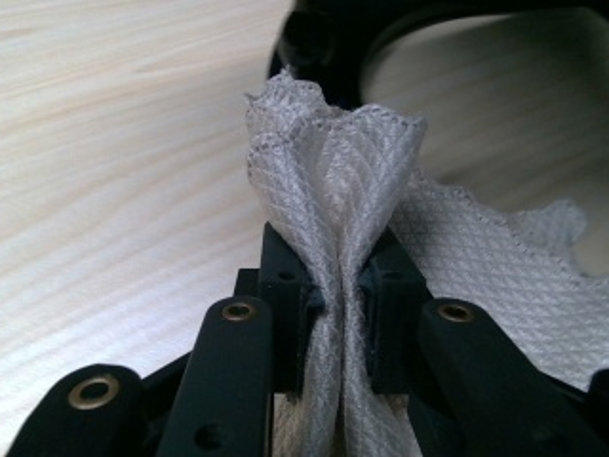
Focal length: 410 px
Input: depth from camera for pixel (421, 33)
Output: 0.219 metres
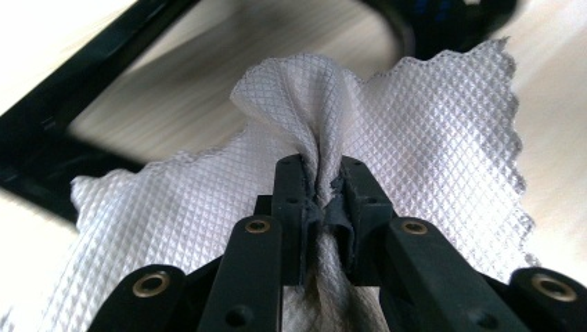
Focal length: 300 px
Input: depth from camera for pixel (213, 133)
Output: 0.162 metres
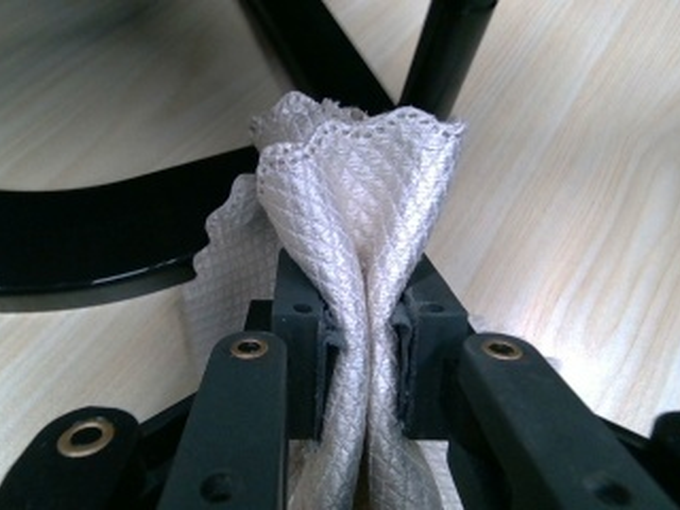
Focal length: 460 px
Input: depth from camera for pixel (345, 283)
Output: 0.081 metres
